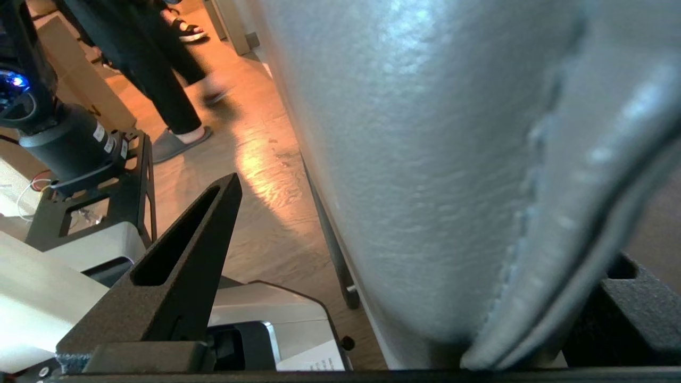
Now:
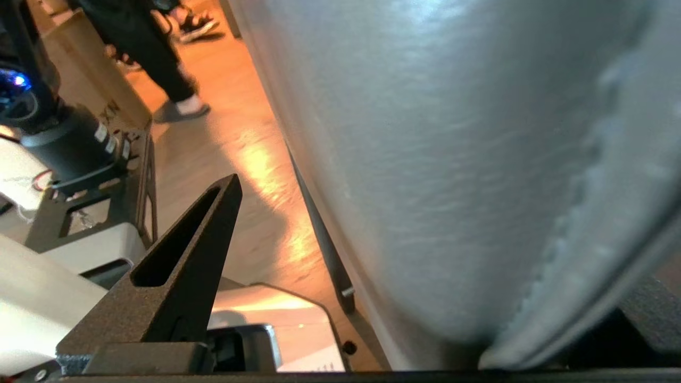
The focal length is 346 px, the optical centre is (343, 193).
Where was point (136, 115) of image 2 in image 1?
[118, 120]
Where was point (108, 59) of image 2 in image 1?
[88, 63]
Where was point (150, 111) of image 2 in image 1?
[134, 116]
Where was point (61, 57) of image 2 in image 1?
hidden
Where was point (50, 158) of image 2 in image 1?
on the gripper
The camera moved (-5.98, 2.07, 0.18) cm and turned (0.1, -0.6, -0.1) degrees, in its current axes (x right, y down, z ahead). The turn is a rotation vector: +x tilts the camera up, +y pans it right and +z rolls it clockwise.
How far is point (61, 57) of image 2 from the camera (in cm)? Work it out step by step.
In image 1: hidden, so can't triangulate
Depth by eye ≈ 117.0 cm
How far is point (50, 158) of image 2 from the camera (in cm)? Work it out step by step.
In image 1: it moves with the camera, so can't triangulate
Depth by eye ≈ 43.0 cm
